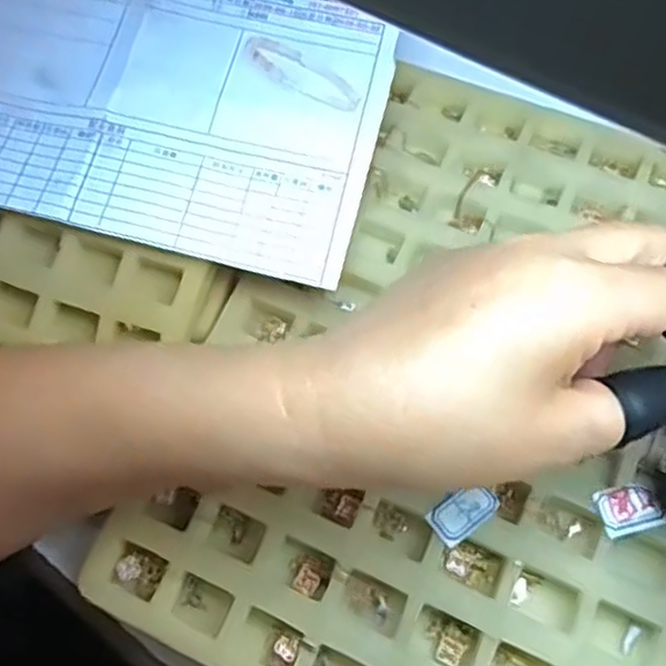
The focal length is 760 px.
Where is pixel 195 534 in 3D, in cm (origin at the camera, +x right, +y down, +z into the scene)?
(-4.9, 7.1, 26.9)

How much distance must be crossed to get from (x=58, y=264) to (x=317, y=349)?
0.418ft

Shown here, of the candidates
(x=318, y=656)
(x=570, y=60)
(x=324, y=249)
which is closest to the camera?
(x=318, y=656)

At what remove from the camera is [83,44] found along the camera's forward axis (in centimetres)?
31.6

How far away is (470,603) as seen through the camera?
0.260 meters

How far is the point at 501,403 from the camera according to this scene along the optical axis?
7.83 inches

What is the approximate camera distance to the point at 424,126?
1.142 feet

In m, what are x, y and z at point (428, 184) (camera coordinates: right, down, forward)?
(0.040, -0.063, 0.325)

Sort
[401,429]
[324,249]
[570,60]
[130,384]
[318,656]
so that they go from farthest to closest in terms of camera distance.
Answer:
1. [570,60]
2. [324,249]
3. [318,656]
4. [130,384]
5. [401,429]

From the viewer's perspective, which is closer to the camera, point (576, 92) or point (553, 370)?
point (553, 370)

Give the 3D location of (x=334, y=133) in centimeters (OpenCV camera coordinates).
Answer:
(0.1, -8.1, 30.5)

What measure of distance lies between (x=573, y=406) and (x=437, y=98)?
0.191 m

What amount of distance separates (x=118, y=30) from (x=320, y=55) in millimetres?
87

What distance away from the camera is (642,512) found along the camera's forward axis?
0.268 m

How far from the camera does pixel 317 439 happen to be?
0.671 ft

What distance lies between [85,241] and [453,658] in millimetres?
200

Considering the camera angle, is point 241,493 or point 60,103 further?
point 60,103

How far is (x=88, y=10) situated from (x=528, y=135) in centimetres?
20.0

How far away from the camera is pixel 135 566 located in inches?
10.78

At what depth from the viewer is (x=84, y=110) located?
11.94 inches

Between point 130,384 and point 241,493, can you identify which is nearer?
point 130,384

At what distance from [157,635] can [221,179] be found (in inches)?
6.60

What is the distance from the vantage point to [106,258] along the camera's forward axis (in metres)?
0.290
